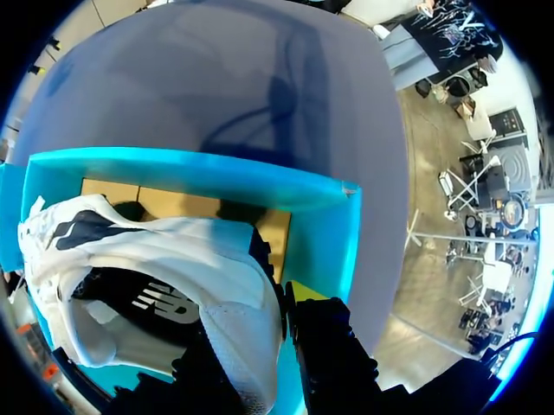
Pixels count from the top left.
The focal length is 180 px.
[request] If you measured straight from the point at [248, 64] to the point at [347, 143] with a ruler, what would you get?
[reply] about 220 mm
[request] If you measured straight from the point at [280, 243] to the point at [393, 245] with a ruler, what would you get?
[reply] about 210 mm
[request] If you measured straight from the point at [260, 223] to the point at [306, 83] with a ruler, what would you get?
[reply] about 249 mm
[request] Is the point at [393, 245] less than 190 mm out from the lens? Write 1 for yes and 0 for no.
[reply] 0
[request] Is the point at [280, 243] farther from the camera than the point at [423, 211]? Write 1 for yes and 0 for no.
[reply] 0
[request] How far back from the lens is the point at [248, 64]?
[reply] about 238 mm
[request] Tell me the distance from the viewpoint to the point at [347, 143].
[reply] about 263 mm
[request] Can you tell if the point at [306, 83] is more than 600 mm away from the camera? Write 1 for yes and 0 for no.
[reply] 0
